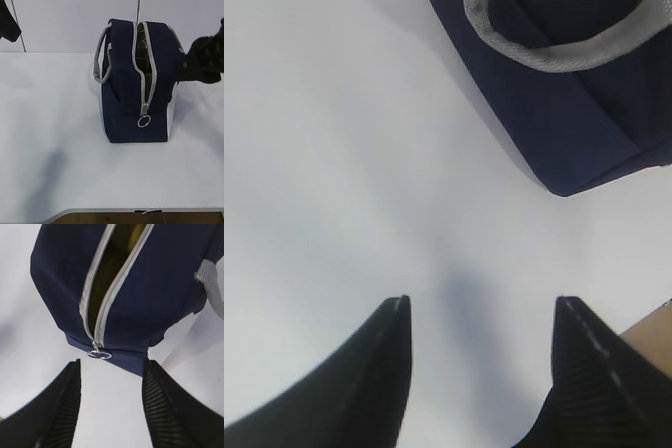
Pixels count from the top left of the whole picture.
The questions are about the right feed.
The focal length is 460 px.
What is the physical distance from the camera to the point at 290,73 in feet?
0.813

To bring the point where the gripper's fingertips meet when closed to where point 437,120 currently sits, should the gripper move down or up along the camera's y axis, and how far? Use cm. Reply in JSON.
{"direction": "up", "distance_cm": 8.8}

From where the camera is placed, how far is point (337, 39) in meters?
0.254

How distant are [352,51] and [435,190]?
89 mm

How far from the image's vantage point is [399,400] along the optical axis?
0.107 metres

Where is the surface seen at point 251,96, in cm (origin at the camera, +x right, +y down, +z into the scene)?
(-10.1, -6.6, 24.3)

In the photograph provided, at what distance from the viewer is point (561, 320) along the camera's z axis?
0.108m

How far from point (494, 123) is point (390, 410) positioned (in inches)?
8.20

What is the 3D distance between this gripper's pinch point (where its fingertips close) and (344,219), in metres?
0.152

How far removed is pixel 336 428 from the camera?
2.62 inches

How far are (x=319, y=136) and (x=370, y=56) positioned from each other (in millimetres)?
54

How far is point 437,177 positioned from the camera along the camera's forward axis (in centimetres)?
26.8

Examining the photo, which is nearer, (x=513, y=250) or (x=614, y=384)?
(x=614, y=384)

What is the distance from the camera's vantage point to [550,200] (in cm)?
28.5

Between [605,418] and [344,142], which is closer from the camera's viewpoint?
[605,418]

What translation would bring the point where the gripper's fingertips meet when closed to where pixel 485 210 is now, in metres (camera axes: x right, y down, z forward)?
(0.013, -0.036, 0.155)

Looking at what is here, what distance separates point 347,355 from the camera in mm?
89

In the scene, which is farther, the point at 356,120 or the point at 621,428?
the point at 356,120

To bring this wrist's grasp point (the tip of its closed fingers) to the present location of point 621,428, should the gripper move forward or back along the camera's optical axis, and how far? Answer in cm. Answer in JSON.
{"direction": "back", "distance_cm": 5.0}

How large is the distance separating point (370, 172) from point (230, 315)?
0.100m

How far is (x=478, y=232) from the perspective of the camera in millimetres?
275

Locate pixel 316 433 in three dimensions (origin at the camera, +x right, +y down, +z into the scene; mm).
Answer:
(-18, 28, 65)

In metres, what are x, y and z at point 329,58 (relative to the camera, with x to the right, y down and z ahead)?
(-0.064, -0.090, 0.253)

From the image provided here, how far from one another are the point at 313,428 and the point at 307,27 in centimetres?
23.4

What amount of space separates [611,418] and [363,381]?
42 mm
